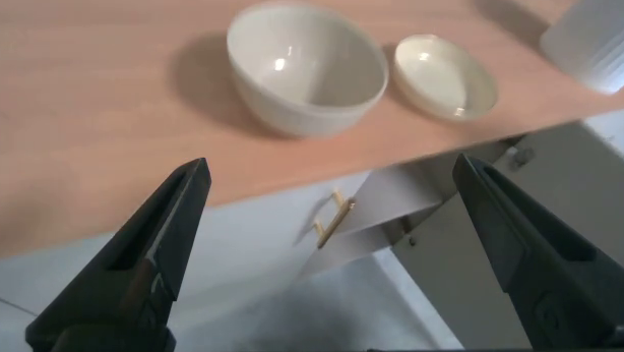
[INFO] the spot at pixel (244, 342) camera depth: 87.0 centimetres.
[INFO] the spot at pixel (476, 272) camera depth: 73.2 centimetres.
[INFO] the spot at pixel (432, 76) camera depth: 41.6 centimetres.
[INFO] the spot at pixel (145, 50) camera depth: 31.0 centimetres.
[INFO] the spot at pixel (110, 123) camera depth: 25.3 centimetres.
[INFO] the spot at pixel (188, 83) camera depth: 30.0 centimetres.
